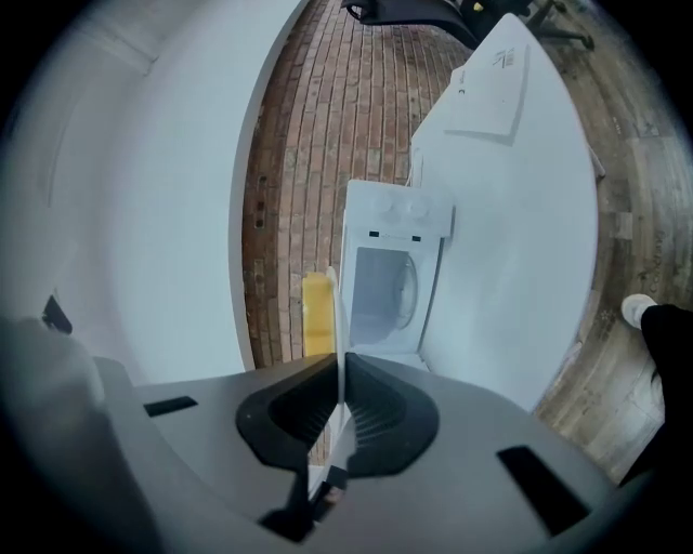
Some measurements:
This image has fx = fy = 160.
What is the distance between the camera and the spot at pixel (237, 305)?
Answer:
It's roughly 607 millimetres from the lens.
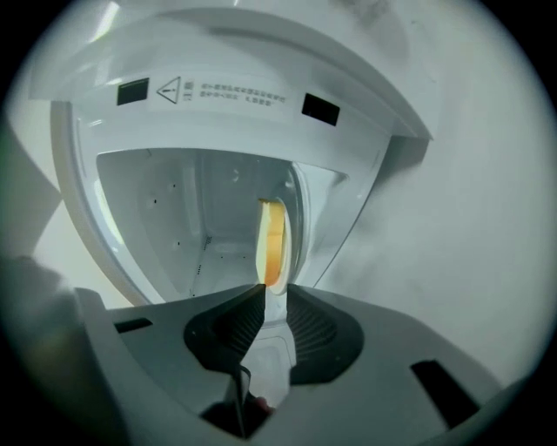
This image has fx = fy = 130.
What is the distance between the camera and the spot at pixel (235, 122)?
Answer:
It's roughly 55 millimetres from the lens.
